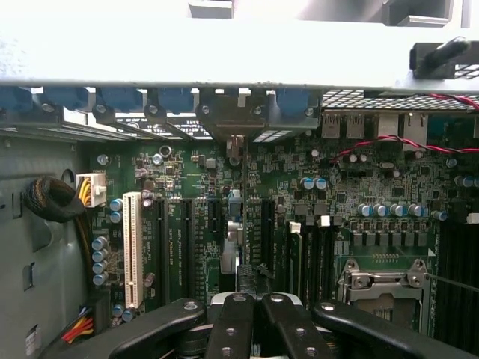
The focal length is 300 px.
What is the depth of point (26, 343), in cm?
16.7
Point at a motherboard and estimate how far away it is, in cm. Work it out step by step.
Location: (340, 213)
Edges: (91, 216), (439, 226)
Span in pixels = sqrt((439 - 91)^2 + (226 - 216)^2) = 348 px
Actual span ≈ 27.4 cm
Depth = focal length * actual span / span in pixels = 300 * 27.4 / 348 = 23.6 cm
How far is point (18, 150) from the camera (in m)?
0.158
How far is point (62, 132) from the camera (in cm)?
14.6
